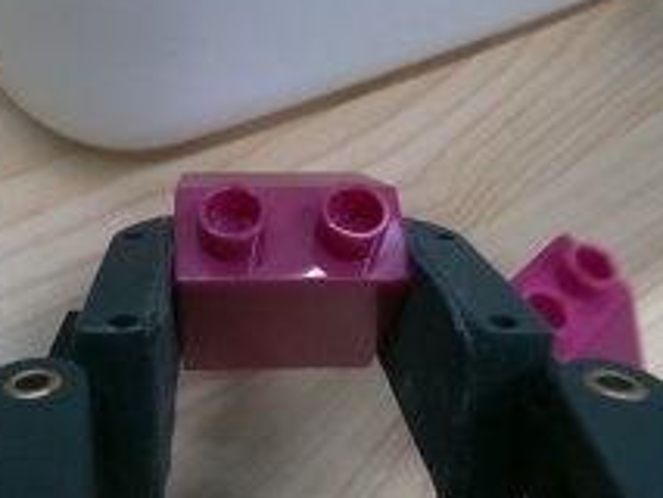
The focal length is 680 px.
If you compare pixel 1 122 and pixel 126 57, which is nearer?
pixel 126 57

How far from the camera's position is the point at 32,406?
0.06 metres

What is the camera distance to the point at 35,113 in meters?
0.14

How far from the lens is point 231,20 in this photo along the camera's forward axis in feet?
0.40

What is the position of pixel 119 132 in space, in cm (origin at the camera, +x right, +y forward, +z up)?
(-4.4, 13.6, 2.5)

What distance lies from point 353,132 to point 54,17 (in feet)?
0.29

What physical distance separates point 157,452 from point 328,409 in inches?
2.50

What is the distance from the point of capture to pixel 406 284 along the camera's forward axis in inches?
3.68

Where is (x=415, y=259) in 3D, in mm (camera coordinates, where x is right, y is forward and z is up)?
(11, 92, -1)

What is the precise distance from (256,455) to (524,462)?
0.191 ft

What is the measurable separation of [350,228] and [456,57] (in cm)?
13.1

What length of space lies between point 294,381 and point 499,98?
0.11 metres

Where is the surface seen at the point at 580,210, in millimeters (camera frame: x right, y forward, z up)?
(63, 188, 10)

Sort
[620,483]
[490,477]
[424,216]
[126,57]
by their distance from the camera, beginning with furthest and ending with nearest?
[424,216] > [126,57] > [490,477] > [620,483]

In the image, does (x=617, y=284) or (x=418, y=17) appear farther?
(x=418, y=17)

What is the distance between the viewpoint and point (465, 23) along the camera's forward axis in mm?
186

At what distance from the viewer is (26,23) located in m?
0.11

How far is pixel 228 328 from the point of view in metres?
0.09

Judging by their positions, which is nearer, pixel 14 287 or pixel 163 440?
pixel 163 440

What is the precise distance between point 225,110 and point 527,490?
0.10 meters

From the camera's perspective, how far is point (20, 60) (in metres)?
0.12

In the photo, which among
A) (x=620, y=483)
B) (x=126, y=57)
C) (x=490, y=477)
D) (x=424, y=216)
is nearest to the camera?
(x=620, y=483)

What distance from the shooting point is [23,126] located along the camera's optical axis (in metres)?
0.15
